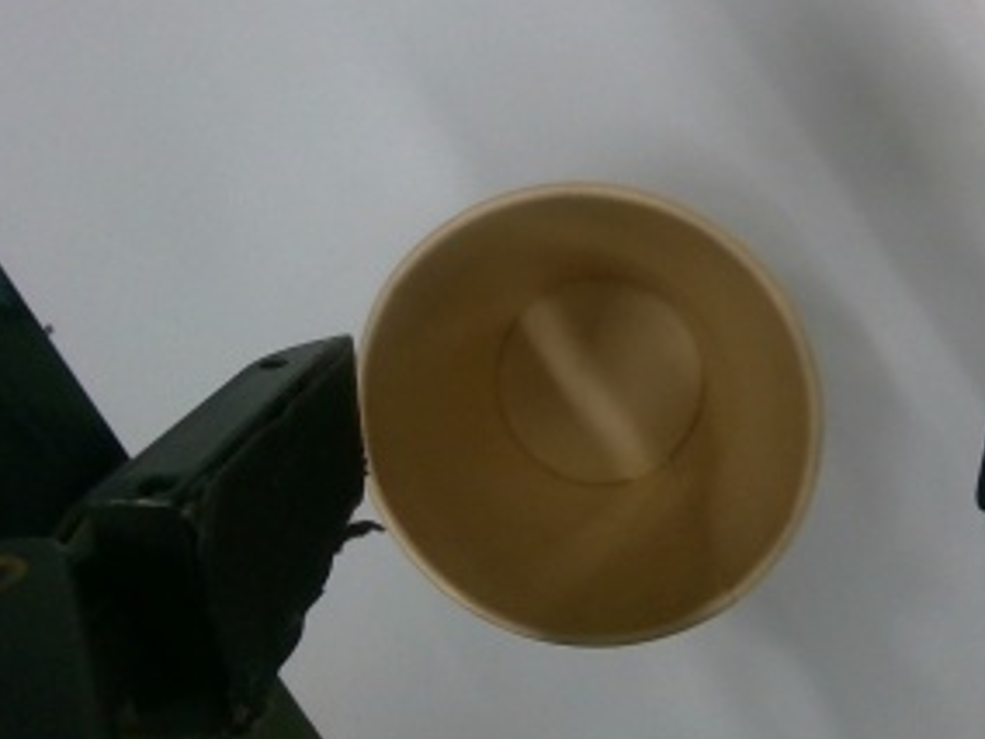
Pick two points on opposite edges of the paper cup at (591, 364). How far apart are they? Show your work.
Actual size ≈ 7.2 cm
Edge pixels: (591, 185), (591, 643)
Apparent size = 643 − 185 = 458 px
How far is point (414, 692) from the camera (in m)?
0.20
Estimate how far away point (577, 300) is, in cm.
19.5
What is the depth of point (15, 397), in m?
0.25
